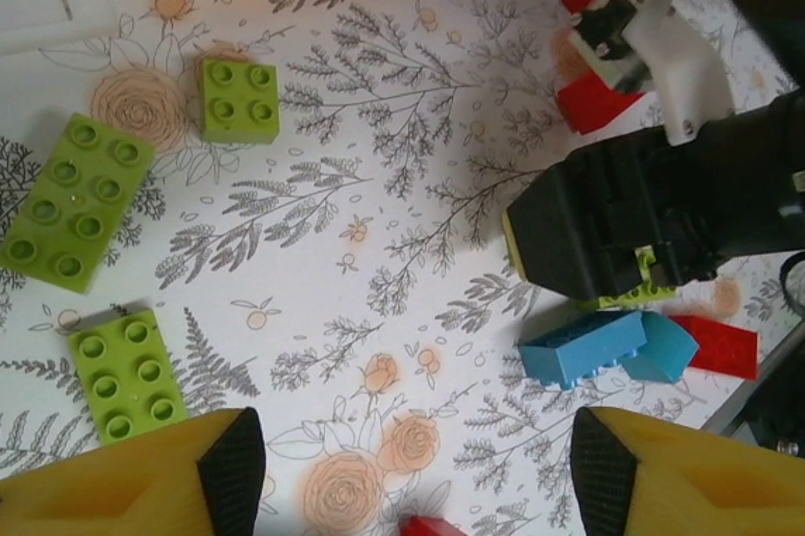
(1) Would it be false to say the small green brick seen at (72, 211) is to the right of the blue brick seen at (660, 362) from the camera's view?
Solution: yes
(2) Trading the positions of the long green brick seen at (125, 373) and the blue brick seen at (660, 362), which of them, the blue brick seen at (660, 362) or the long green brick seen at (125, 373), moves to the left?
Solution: the blue brick
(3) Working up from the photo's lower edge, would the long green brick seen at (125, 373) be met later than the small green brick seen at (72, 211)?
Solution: no
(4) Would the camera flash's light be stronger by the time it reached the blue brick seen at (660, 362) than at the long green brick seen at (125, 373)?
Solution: no
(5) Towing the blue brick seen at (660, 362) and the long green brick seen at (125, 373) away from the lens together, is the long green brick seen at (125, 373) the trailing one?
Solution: yes
